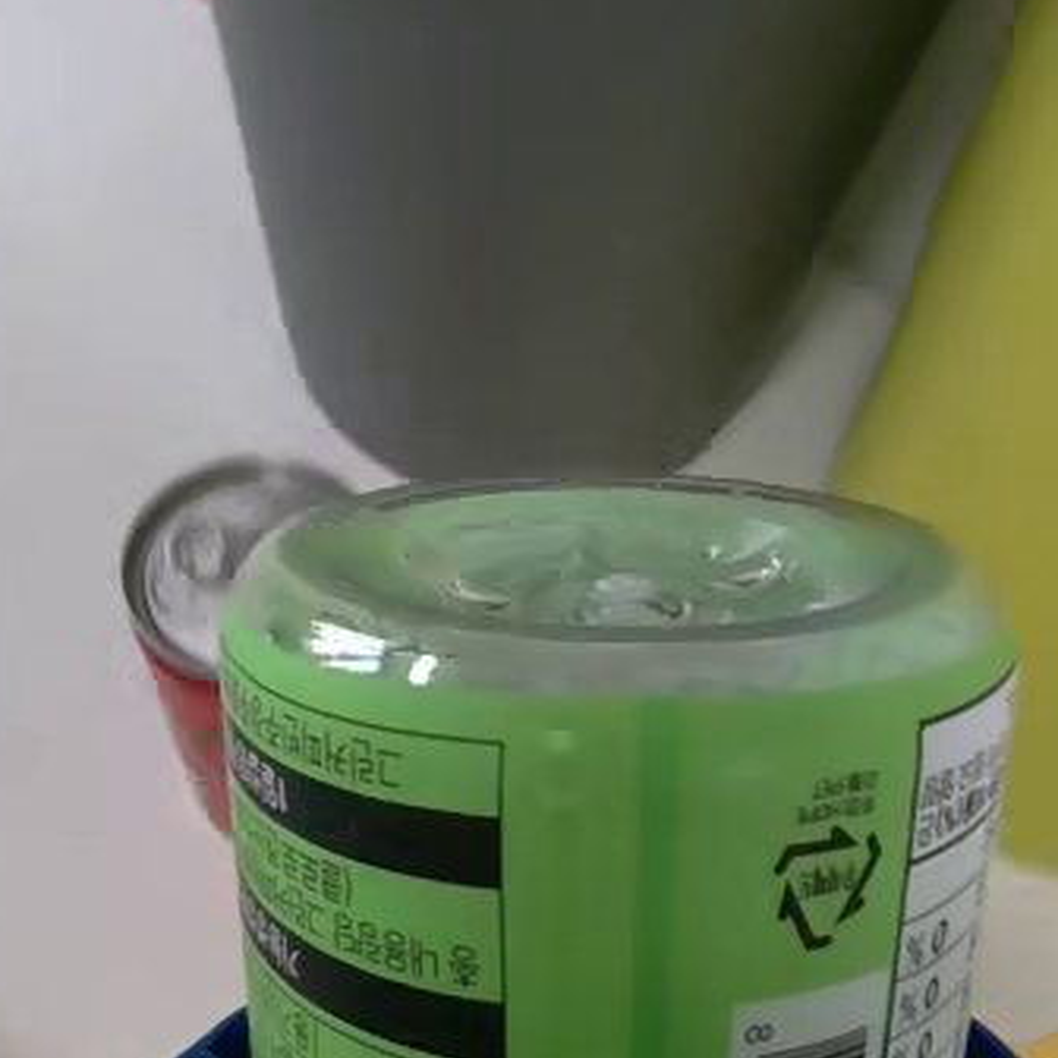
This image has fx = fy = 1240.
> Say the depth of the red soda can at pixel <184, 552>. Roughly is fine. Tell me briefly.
About 24 cm from the camera.
